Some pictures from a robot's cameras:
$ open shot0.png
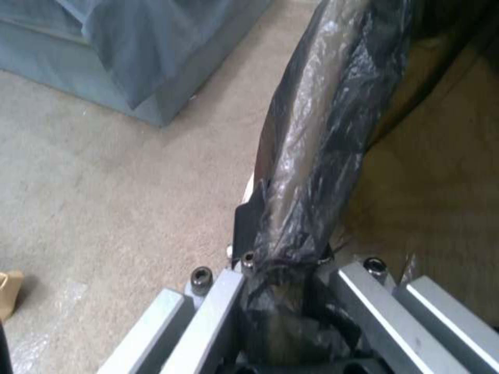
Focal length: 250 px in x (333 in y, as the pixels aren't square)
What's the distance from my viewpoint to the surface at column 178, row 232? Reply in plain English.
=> I'd estimate 48.7 cm.
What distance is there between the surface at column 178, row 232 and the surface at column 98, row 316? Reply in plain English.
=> It comes to 16.4 cm.
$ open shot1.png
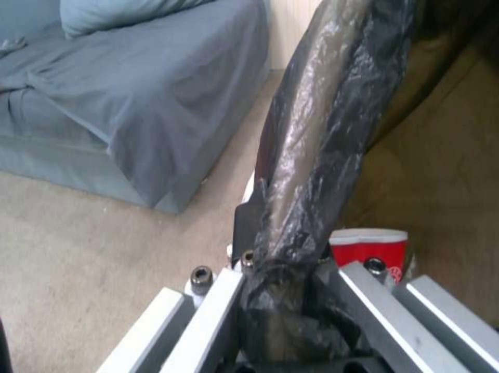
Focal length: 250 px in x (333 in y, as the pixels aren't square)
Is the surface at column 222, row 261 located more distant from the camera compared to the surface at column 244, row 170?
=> no
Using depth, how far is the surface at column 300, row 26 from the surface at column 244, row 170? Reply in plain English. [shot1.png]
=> ~62.2 cm
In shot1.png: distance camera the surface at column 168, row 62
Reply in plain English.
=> It's about 58.2 cm away.
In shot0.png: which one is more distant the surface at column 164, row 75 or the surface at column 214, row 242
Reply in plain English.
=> The surface at column 164, row 75.
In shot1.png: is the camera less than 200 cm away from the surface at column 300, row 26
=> yes
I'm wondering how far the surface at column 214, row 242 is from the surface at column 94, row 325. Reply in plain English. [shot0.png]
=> Roughly 21.3 cm in a straight line.
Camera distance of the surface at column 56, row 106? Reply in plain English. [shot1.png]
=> Close to 58.7 cm.
